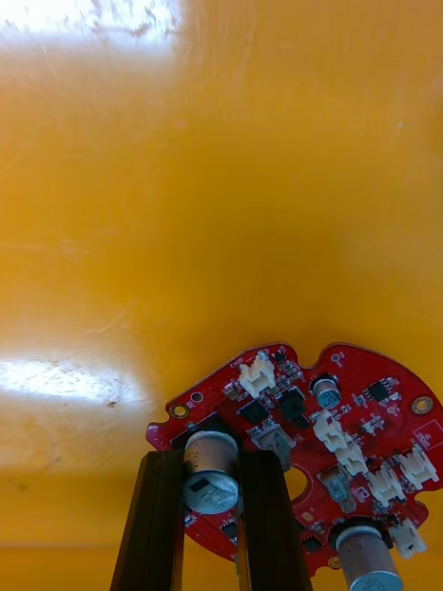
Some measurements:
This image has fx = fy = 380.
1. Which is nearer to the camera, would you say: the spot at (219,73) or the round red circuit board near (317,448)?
spot at (219,73)
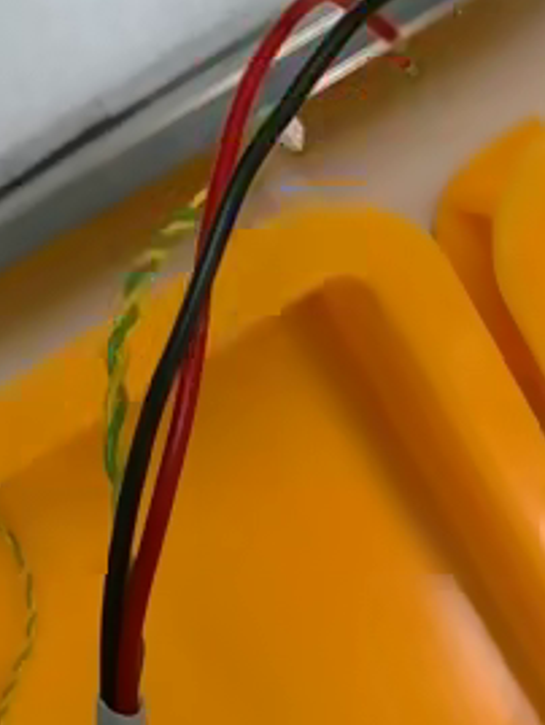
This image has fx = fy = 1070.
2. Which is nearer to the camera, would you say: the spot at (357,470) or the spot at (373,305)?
spot at (373,305)
